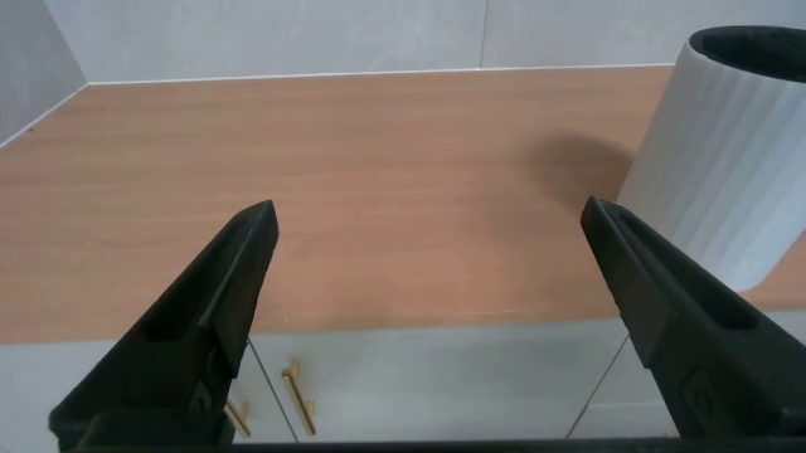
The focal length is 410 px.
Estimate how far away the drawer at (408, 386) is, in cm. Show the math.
True size: about 38.4 cm
Edges: (277, 392), (599, 378)
Apparent size = sqrt((599 - 277)^2 + (392 - 378)^2) = 322 px
Distance = focal length * true size / apparent size = 410 * 38.4 / 322 = 48.9 cm
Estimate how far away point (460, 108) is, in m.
0.691
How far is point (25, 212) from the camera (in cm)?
48.9
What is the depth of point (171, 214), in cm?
47.9
